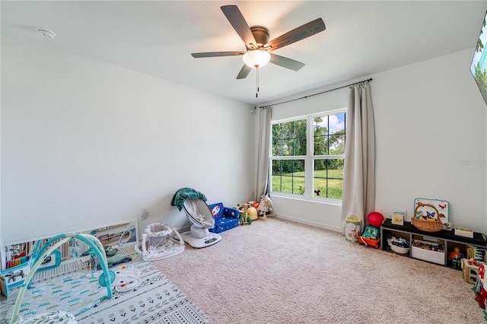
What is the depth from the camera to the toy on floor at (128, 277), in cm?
193.7
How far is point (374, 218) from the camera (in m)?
2.742
